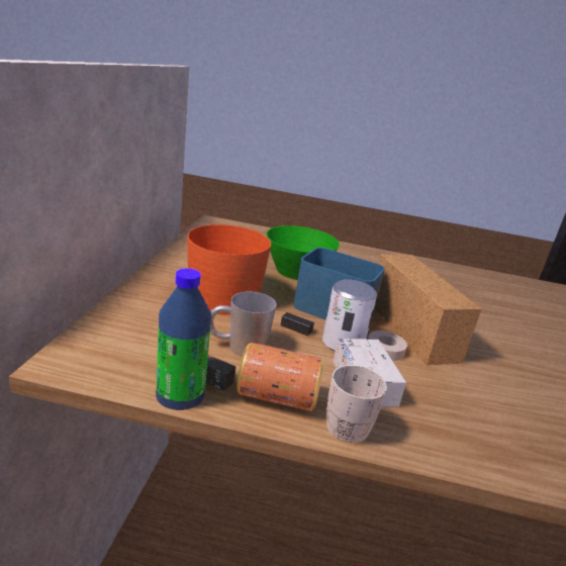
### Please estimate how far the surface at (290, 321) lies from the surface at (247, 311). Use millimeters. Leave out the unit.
153

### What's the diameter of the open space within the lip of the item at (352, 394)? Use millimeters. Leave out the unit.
68

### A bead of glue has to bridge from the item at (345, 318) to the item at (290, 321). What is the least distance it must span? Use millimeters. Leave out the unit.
22

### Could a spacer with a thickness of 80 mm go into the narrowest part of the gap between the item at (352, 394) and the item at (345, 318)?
yes

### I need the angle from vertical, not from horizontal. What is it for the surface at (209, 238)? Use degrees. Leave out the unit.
3

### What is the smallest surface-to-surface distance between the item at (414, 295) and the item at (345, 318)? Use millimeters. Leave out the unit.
88

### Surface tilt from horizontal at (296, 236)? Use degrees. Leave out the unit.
68

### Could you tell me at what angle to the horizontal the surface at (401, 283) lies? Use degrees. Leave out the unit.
90

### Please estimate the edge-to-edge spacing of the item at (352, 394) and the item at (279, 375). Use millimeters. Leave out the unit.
13

